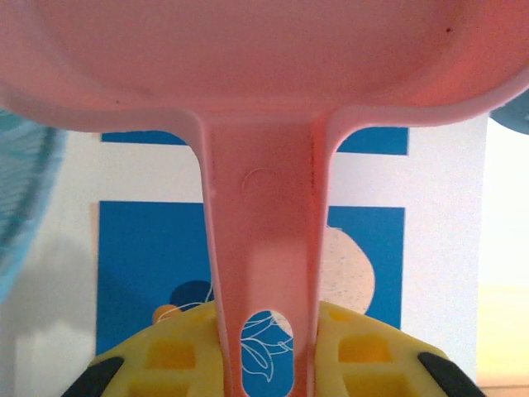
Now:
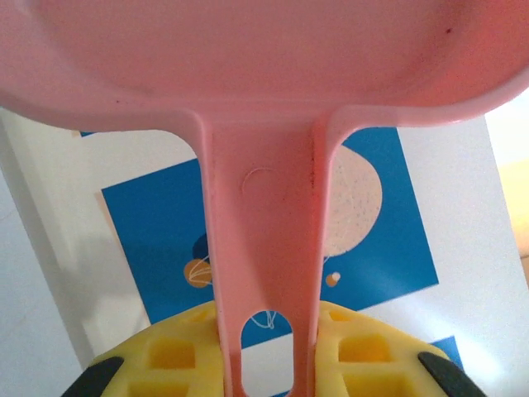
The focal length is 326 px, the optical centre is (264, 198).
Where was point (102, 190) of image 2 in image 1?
[100, 202]
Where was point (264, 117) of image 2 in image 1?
moved
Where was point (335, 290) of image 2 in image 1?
hidden
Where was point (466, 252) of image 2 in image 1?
hidden
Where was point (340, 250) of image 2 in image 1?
hidden
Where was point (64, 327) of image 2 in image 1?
out of view
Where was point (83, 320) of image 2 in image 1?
[20, 336]
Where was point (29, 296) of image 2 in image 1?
out of view
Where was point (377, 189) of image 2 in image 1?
[370, 288]
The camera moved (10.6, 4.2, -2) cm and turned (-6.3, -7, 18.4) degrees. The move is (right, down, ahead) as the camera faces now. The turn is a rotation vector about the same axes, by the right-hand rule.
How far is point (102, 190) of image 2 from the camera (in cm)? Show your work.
Match in image 1: (100, 202)
Lens distortion: small
Corrected for the turn = (100, 202) rotated by (6.3, 7, -18.4) degrees = (151, 210)
Shift in x = 151 - 102 = 49 px
Pixels from centre = 151 - 264 = -113 px
Depth = (focal length * move right - pixels from centre * move ahead) / shift = (326 * 10.6 - (-113) * (-2)) / 49 = (3455.6 - 226) / 49 = 3229.6 / 49 = 65.9 cm
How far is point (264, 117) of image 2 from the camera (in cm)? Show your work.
Match in image 1: it moved, so can't triangulate
Estimated depth ≈ 6.7 cm
